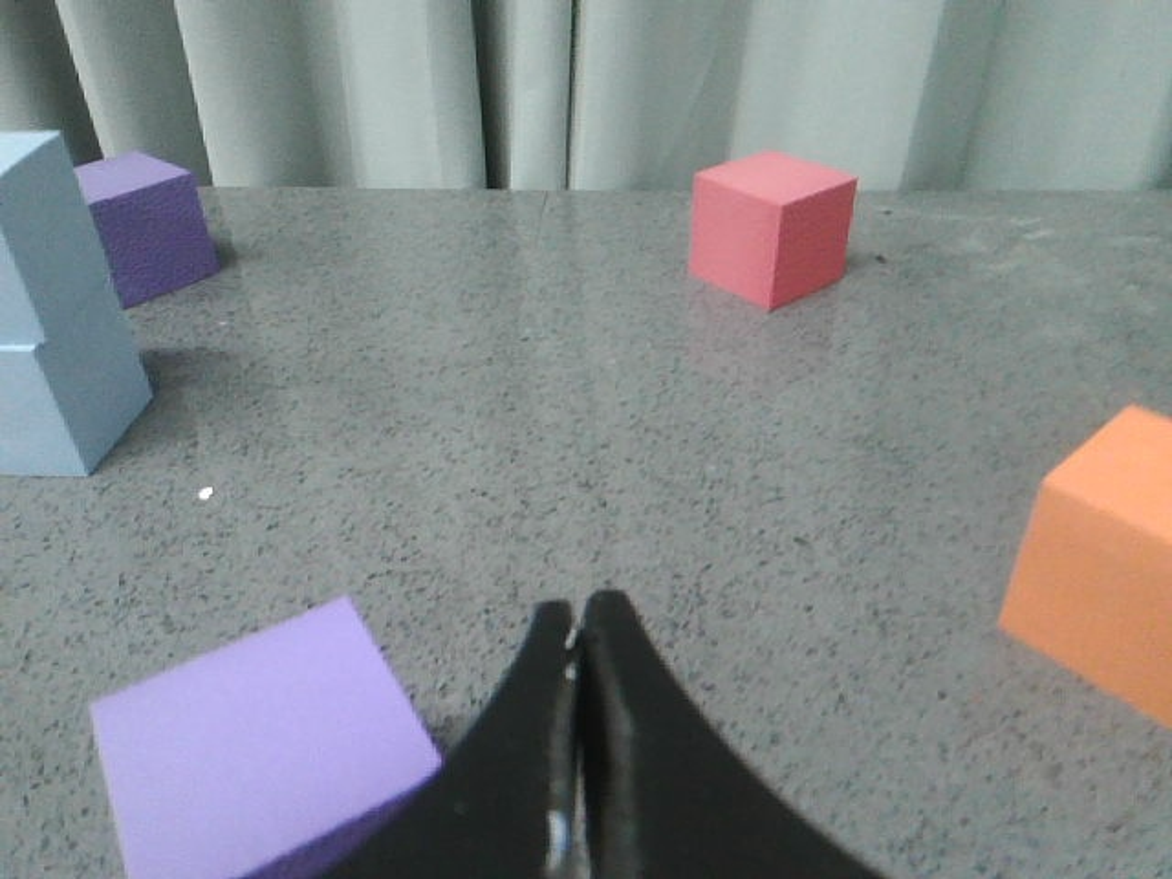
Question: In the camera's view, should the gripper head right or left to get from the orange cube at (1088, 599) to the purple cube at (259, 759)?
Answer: Left

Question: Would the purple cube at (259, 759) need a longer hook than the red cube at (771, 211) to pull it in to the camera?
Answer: No

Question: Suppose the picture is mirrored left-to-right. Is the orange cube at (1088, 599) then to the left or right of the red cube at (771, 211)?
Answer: Left

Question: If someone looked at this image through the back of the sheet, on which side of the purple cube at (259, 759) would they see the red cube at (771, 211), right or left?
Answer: Left

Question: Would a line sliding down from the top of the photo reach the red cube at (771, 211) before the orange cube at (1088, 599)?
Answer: Yes

